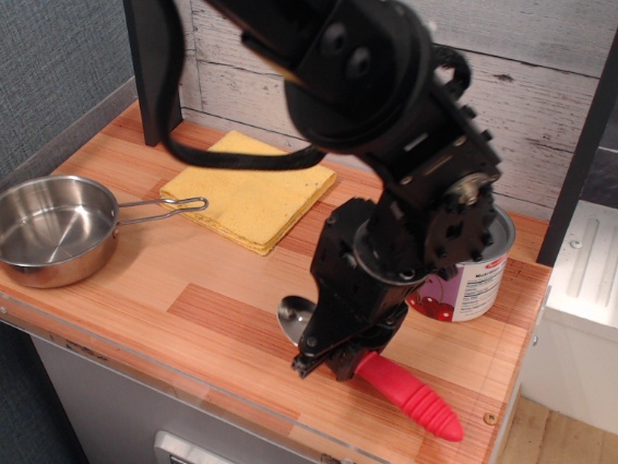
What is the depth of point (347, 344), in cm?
35.2
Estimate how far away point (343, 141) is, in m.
0.201
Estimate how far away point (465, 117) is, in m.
0.223
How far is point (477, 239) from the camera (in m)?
0.292
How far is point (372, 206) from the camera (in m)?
0.333
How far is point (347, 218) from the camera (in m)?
0.326
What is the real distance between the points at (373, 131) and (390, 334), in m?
0.209
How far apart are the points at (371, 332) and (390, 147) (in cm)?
18.5
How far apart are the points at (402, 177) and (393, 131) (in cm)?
4.2
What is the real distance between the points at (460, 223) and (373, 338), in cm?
13.5
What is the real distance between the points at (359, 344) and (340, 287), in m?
0.033
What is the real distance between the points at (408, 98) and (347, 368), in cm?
20.4
